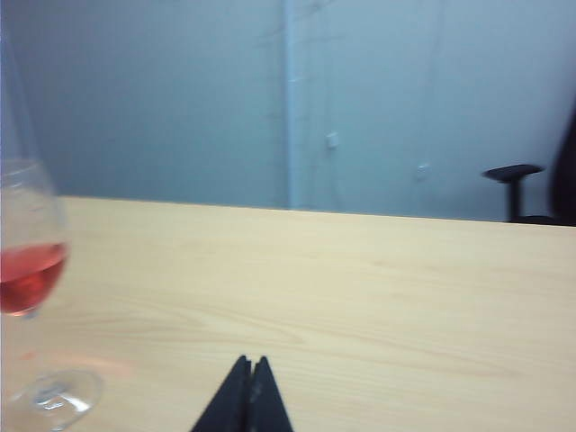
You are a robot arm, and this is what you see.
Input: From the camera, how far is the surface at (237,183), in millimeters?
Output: 2101 millimeters, roughly.
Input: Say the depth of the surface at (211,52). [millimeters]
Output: Roughly 1879 millimeters.
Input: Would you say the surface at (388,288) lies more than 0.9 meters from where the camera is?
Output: Nope.
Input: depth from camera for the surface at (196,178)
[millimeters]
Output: It's roughly 2141 millimeters from the lens.
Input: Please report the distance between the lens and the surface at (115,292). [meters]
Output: Around 0.527 meters.
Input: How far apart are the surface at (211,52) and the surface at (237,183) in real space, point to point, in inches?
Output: About 24.7 inches.
